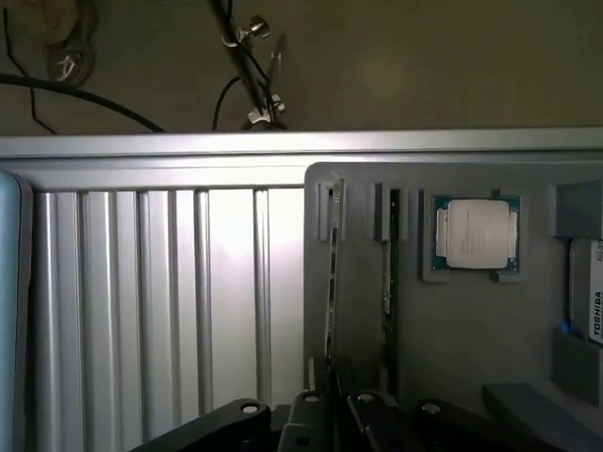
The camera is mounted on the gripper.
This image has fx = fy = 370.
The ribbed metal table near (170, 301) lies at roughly 25.0 centimetres from the camera.
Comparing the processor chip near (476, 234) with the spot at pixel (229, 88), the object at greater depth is the spot at pixel (229, 88).
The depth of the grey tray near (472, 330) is 23.7 centimetres.
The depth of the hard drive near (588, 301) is 21.5 centimetres.
